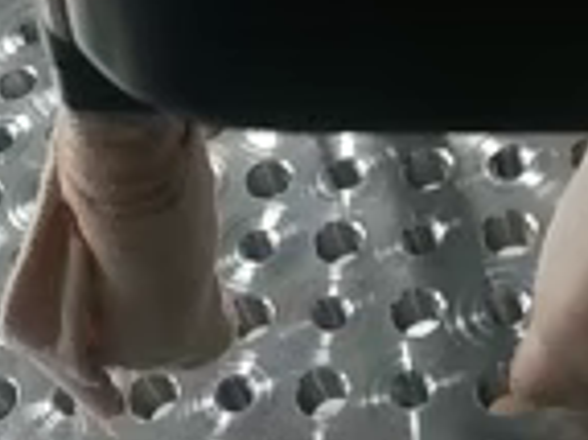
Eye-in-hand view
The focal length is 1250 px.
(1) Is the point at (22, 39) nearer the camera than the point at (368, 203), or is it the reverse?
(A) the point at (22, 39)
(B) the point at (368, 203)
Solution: B
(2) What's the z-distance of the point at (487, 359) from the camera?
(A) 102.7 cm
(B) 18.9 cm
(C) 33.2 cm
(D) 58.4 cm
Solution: B
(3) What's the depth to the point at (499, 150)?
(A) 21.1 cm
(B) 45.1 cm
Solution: A
